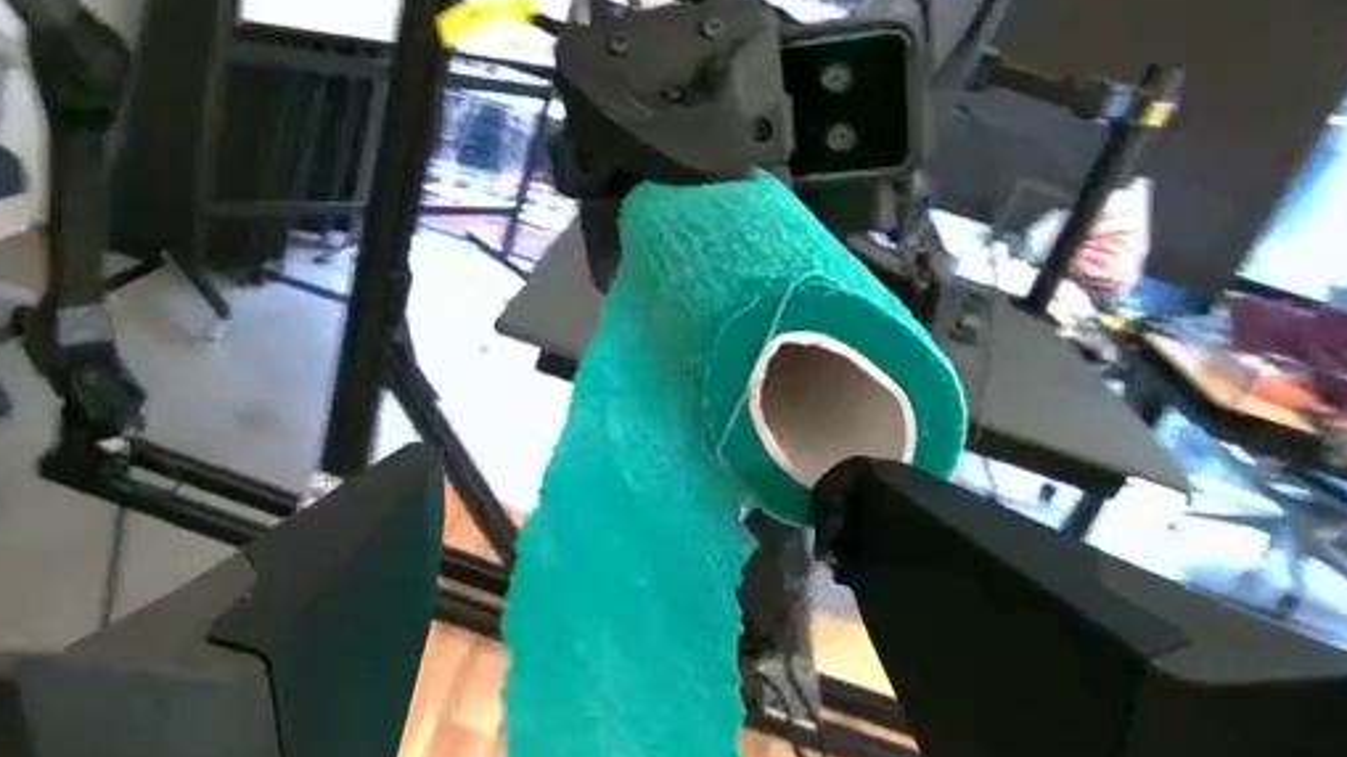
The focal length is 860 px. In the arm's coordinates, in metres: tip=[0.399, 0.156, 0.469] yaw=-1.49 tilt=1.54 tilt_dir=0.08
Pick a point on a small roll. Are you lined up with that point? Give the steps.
Small roll: pixel (763, 303)
Where the gripper would land, going straight down: (587, 647)
Offset right in the image ≈ 0.010 m
Offset up in the image ≈ 0.014 m
Image right, in the arm's axes = (cos(yaw), sin(yaw)) = (cos(-1.49), sin(-1.49)) = (0.081, -0.997)
Image up, in the arm's axes = (-sin(yaw), cos(yaw)) = (0.997, 0.081)
Move = offset right × image right + offset up × image up = 0.010 × (0.081, -0.997) + 0.014 × (0.997, 0.081) = (0.015, -0.009) m
Goal = tip + move = (0.399, 0.156) + (0.015, -0.009) = (0.414, 0.147) m
Distance to move = √(0.015² + (-0.009)²) = 0.017 m
Lined up (within 0.02 m)? 0.017 < 0.02, so yes
